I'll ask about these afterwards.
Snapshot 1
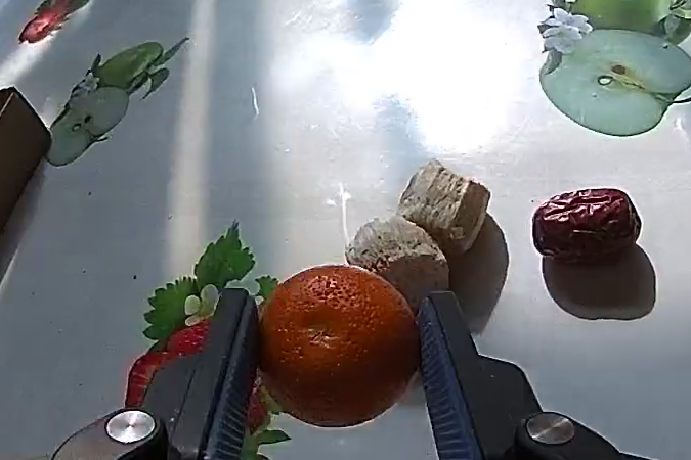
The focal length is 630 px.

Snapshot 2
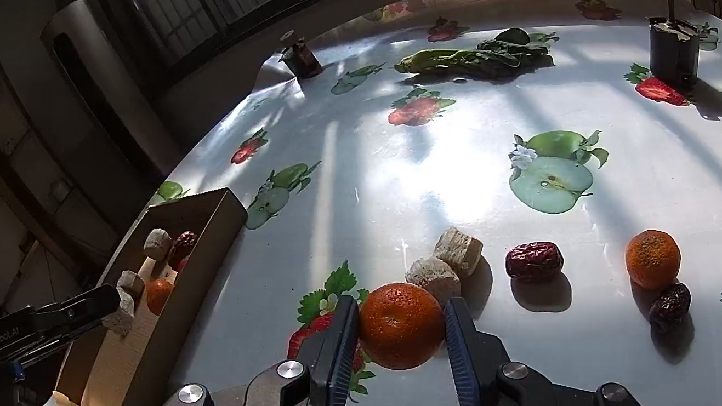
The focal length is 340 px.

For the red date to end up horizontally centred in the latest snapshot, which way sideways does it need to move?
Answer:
left
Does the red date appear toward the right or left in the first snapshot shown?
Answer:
right
